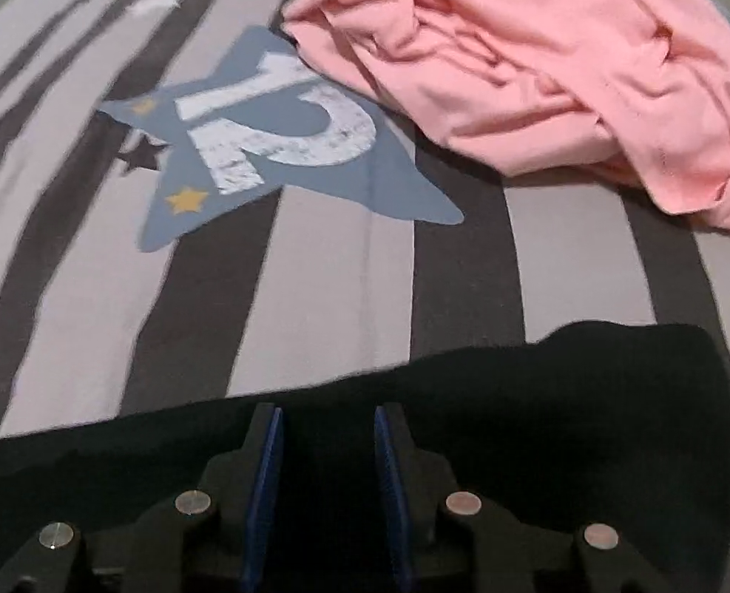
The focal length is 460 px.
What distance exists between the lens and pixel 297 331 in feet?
0.534

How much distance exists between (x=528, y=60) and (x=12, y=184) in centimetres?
29.5

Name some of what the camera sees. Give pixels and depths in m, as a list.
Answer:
- crumpled pink garment (533, 61): 0.185 m
- striped bed (30, 231): 0.192 m

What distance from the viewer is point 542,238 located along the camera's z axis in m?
0.181

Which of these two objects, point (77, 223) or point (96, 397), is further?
point (77, 223)

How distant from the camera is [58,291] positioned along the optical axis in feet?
0.567

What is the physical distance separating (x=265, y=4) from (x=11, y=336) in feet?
0.998

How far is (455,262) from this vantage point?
17.7 centimetres

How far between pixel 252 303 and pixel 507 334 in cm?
9.5

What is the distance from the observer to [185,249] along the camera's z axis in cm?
18.4

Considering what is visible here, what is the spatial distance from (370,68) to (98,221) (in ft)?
0.520

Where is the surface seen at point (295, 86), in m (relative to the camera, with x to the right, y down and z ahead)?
(-0.038, -0.121, 0.243)

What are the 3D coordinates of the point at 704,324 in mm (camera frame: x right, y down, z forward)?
(147, 12, 157)

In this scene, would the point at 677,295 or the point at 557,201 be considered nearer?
the point at 677,295

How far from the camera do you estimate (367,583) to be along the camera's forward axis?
0.094m

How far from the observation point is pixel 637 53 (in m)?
0.179

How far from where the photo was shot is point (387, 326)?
16.3 cm

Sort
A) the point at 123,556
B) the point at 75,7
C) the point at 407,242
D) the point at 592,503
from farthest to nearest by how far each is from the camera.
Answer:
the point at 75,7 > the point at 407,242 > the point at 592,503 > the point at 123,556
